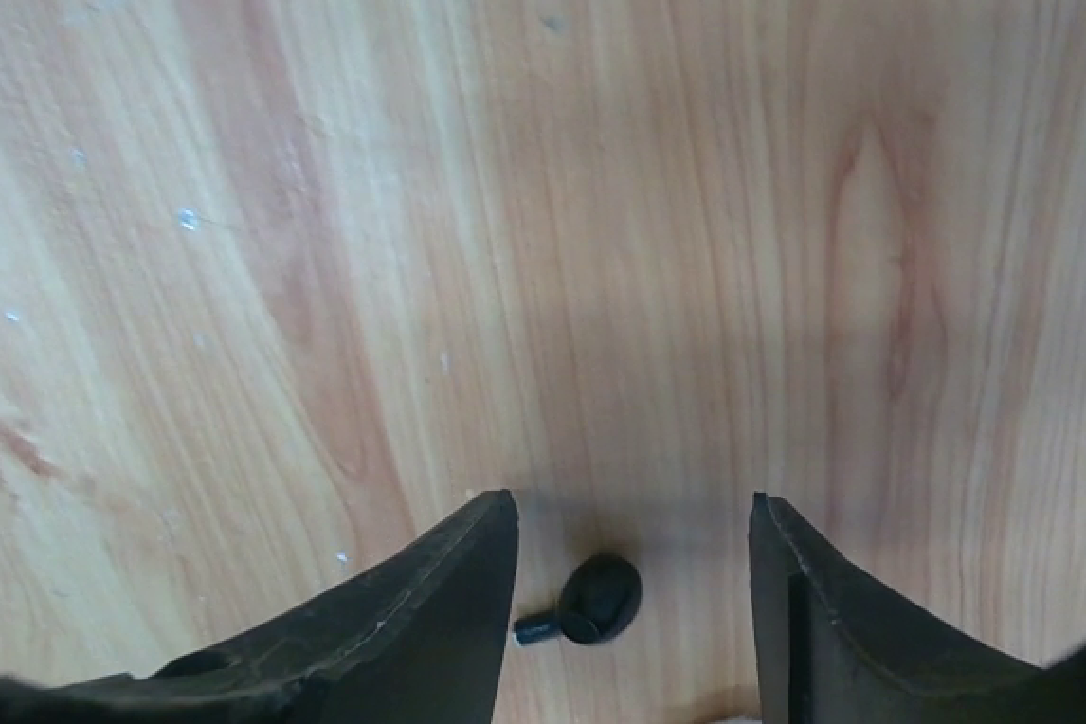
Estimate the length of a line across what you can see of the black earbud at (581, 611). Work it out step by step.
Real size ≈ 1.4 cm
Opposite edges: (561, 588), (610, 642)
Apparent size = √((610 - 561)² + (642 - 588)²) = 73 px
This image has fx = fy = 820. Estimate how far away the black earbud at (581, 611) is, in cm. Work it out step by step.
Distance = focal length × real size / apparent size = 820 × 1.4 / 73 = 15.7 cm
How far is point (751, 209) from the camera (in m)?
0.13
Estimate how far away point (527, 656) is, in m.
0.18
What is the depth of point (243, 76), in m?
0.12
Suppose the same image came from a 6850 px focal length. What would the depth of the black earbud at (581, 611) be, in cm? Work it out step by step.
Distance = focal length × real size / apparent size = 6850 × 1.4 / 73 = 131.4 cm
